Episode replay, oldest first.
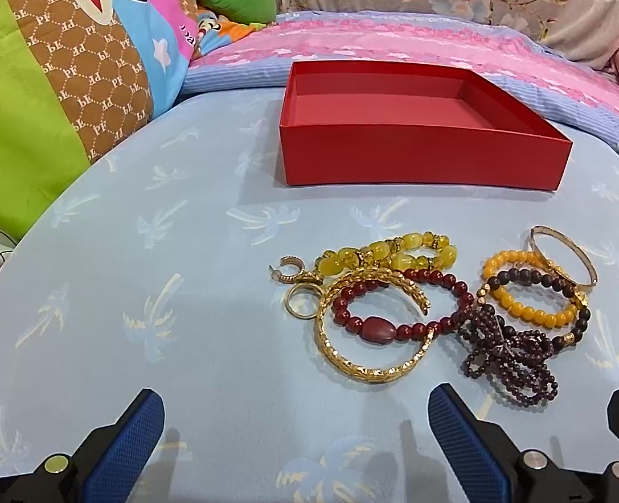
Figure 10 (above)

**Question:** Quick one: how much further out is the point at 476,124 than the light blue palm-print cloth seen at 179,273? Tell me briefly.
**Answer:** Looks like 0.158m.

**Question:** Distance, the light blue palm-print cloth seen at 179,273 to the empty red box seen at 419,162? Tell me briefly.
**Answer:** ~0.184m

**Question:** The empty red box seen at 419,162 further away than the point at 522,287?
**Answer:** Yes.

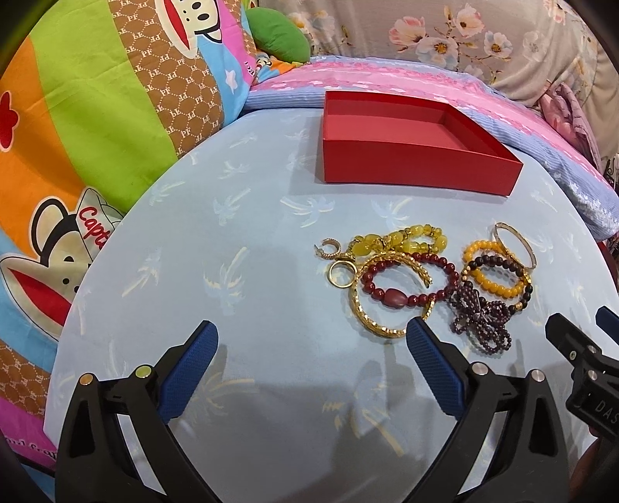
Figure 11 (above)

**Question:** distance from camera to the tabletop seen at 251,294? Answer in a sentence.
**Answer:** Its depth is about 0.161m.

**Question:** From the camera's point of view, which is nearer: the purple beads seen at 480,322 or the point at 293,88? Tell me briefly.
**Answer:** the purple beads seen at 480,322

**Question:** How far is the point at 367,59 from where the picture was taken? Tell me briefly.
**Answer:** Maybe 0.844m.

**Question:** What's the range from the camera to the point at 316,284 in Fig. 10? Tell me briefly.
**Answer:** About 0.186m.

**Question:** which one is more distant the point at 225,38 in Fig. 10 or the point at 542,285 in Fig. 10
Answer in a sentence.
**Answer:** That's the point at 225,38 in Fig. 10.

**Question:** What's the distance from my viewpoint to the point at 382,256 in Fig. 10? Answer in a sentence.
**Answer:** It's roughly 0.188m from the lens.

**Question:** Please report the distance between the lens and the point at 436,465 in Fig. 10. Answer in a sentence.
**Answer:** The point at 436,465 in Fig. 10 sits about 0.114m away.

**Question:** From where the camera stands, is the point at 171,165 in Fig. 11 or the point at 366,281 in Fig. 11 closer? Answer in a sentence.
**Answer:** That would be the point at 366,281 in Fig. 11.

